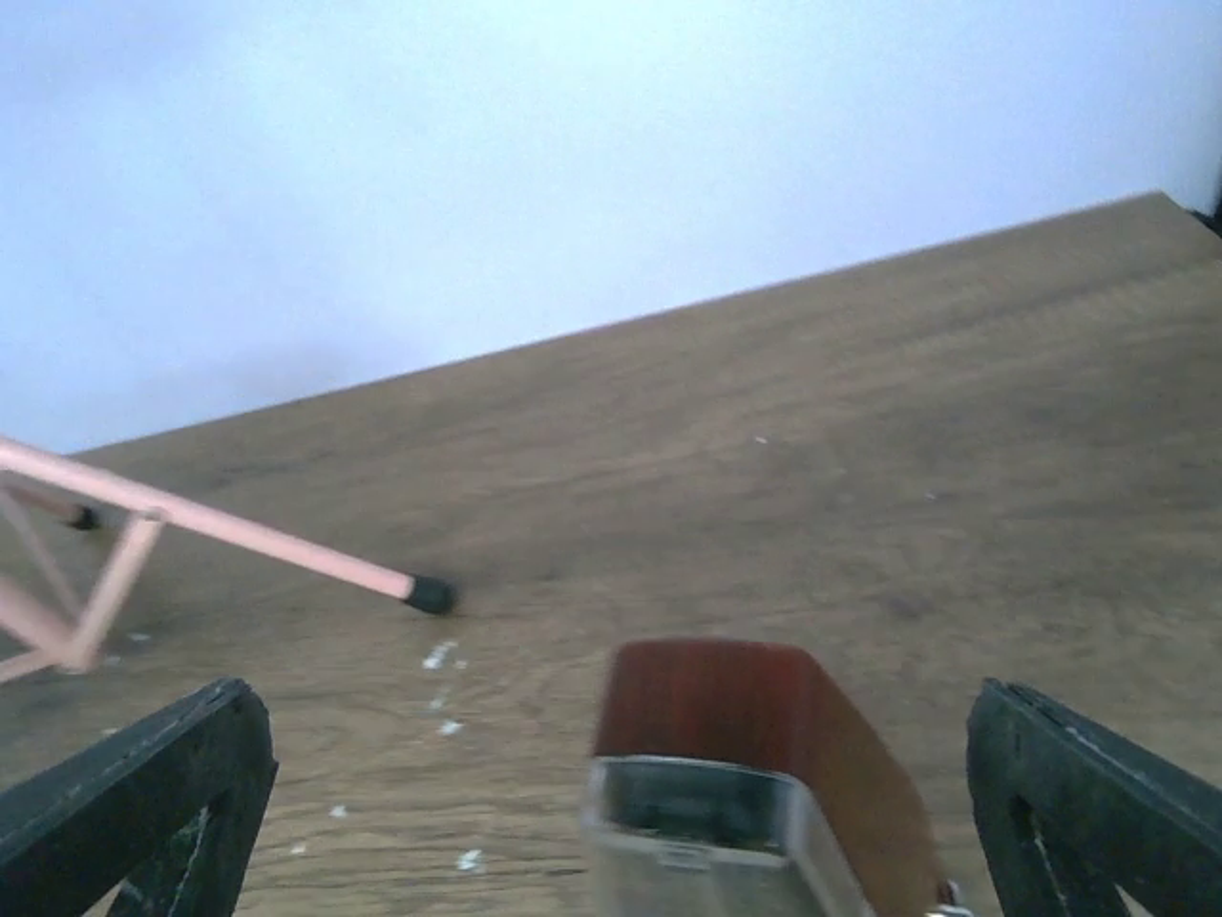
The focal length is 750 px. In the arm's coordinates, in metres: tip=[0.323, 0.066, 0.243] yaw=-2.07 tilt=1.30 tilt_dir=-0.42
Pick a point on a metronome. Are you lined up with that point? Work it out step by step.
Metronome: at (745, 793)
Spot straight below the gripper: (683, 836)
Error right in the picture ≈ 0.011 m
Error up in the picture ≈ 0.005 m
Picture right, in the arm's axes = (cos(yaw), sin(yaw)) = (cos(-2.07), sin(-2.07)) = (-0.479, -0.878)
Picture up, in the arm's axes = (-sin(yaw), cos(yaw)) = (0.878, -0.479)
Move = error right * picture right + error up * picture up = 0.011 * (-0.479, -0.878) + 0.005 * (0.878, -0.479) = (-0.001, -0.012) m
Goal = tip + move = (0.323, 0.066) + (-0.001, -0.012) = (0.322, 0.054) m
Length of the move = sqrt((-0.001)^2 + (-0.012)^2) = 0.012 m
Lined up (within 0.02 m)? 0.012 < 0.02, so yes
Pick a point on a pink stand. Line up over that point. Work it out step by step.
Pink stand: at (58, 640)
Spot straight below the gripper: (683, 836)
Error right in the picture ≈ -0.373 m
Error up in the picture ≈ 0.191 m
Picture right, in the arm's axes = (cos(yaw), sin(yaw)) = (cos(-2.07), sin(-2.07)) = (-0.479, -0.878)
Picture up, in the arm's axes = (-sin(yaw), cos(yaw)) = (0.878, -0.479)
Move = error right * picture right + error up * picture up = -0.373 * (-0.479, -0.878) + 0.191 * (0.878, -0.479) = (0.346, 0.236) m
Goal = tip + move = (0.323, 0.066) + (0.346, 0.236) = (0.669, 0.302) m
Length of the move = sqrt(0.346^2 + 0.236^2) = 0.419 m
Lined up before the move (within 0.02 m)? 0.419 >= 0.02, so no
